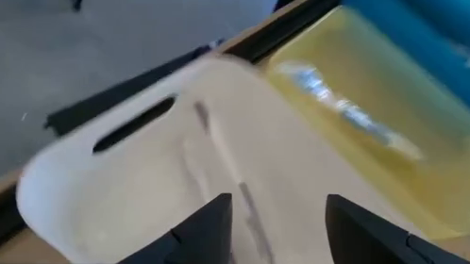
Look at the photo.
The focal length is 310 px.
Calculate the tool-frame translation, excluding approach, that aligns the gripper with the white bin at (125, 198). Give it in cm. 9.4 cm left; 4.3 cm down
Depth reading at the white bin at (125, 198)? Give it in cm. around 20.5 cm
